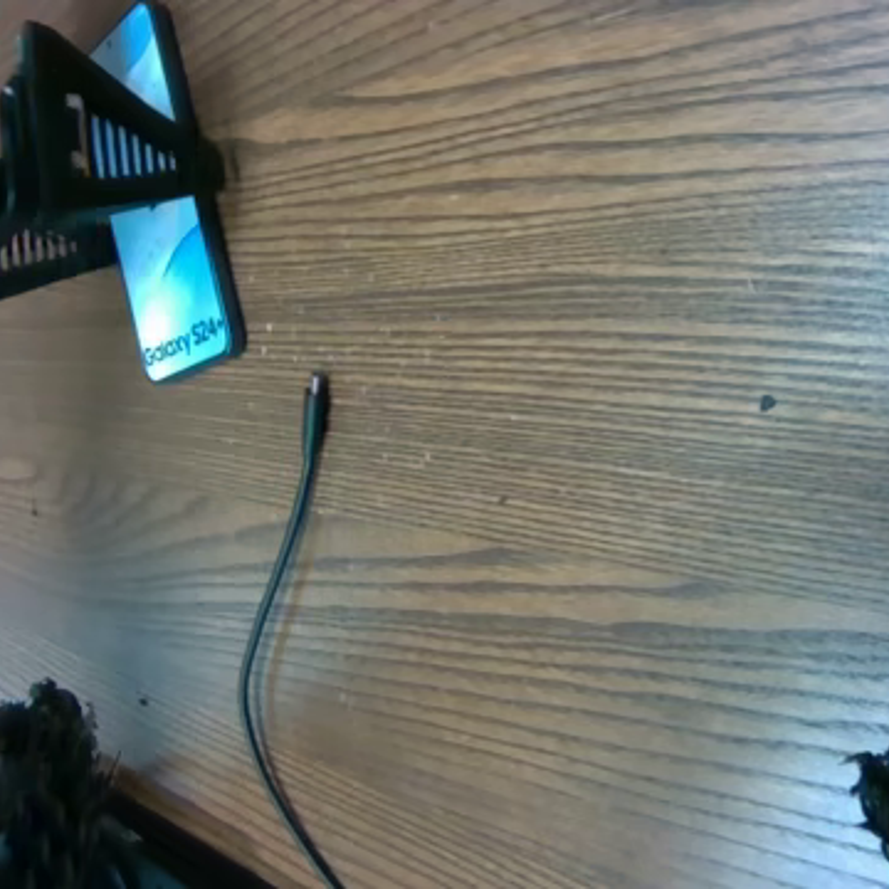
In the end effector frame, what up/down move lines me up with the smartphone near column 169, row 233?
Up: 8 millimetres.
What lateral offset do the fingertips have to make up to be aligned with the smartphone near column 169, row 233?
Left: 152 millimetres.
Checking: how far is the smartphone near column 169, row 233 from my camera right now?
357 millimetres.
